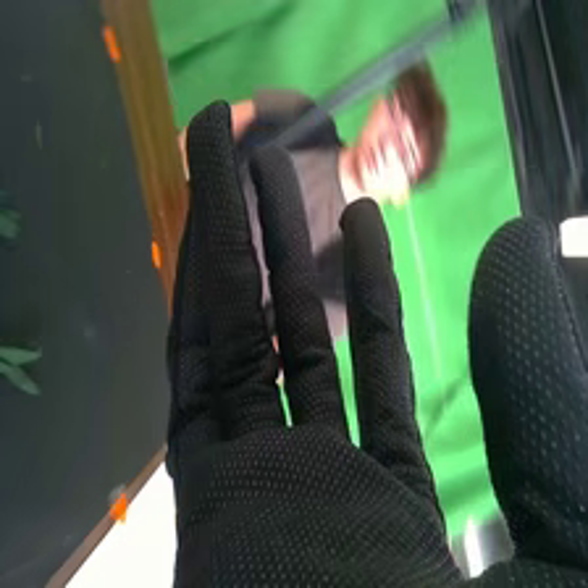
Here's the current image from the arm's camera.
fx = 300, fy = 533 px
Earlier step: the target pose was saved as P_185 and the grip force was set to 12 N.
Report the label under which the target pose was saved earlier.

The target pose was saved as P_185.

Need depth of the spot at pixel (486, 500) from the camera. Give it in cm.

In camera coordinates, the spot at pixel (486, 500) has a depth of 135.8 centimeters.

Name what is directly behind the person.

A green backdrop

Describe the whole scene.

A black, dotted glove-covered hand with its fingers extended fills the foreground. Behind it, a blurry person in a dark top appears sideways in front of a bright green backdrop. A dark surface with a brown edge and small orange marks is on the left, with some green leaves at the far left.

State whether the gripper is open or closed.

Open

